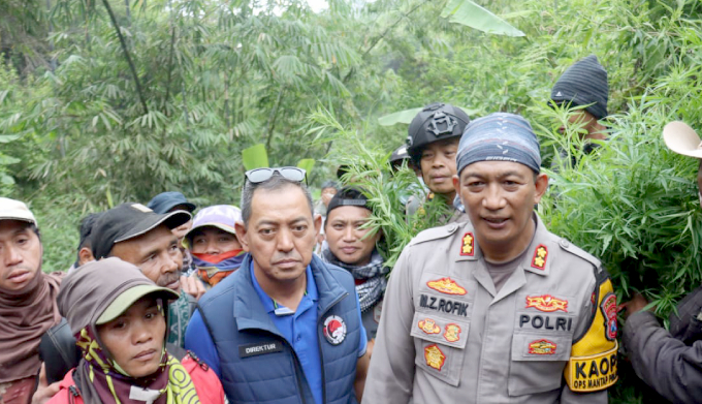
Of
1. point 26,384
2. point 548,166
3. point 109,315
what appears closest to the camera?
point 109,315

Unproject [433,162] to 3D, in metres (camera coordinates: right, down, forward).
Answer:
(0.47, -0.23, 3.43)

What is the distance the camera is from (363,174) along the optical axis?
3537 millimetres

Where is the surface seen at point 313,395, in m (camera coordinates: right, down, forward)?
(-0.16, 0.83, 2.56)

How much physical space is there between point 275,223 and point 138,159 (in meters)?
6.40

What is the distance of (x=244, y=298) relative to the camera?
2.57 meters

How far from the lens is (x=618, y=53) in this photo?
3636 millimetres

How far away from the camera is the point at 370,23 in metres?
12.2

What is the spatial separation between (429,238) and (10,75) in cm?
1479

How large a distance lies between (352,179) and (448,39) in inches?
374

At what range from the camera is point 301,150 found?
10.9 meters

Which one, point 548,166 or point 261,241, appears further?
point 548,166

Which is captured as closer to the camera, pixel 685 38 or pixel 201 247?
pixel 685 38

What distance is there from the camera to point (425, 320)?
93.7 inches

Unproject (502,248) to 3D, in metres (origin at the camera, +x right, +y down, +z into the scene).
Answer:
(0.59, 0.18, 2.33)

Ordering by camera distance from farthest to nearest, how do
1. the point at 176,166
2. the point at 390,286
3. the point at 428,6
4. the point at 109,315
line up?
1. the point at 428,6
2. the point at 176,166
3. the point at 390,286
4. the point at 109,315

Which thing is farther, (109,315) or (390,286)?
(390,286)

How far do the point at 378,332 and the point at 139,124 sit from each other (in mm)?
6810

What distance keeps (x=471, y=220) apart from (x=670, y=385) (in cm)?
91

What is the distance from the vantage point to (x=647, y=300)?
8.08 ft

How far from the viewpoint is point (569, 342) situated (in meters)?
2.20

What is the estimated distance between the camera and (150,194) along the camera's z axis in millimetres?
8874

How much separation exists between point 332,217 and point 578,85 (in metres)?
1.68
